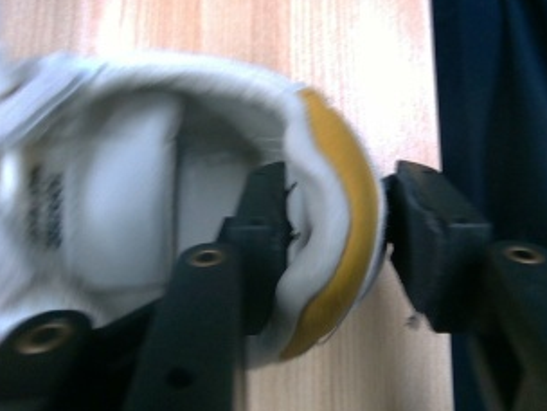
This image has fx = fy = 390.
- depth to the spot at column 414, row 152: 13 centimetres
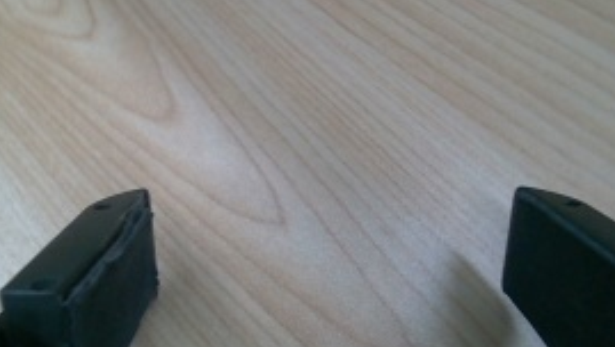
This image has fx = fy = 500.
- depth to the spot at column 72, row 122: 12 centimetres
